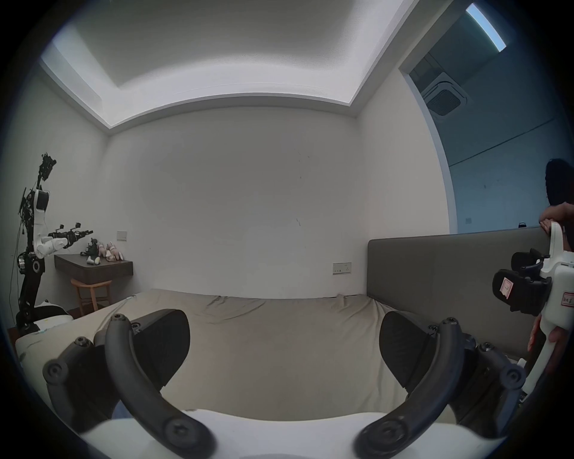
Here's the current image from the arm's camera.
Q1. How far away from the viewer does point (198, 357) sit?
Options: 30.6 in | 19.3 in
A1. 19.3 in

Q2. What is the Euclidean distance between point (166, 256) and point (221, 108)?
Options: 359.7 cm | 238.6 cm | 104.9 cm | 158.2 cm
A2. 158.2 cm

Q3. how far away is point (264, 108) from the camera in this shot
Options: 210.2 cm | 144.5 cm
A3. 144.5 cm

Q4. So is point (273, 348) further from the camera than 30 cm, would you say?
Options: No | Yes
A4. Yes

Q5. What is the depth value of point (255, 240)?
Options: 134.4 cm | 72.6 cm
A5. 134.4 cm

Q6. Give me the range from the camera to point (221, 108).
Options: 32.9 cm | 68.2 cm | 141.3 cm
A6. 141.3 cm

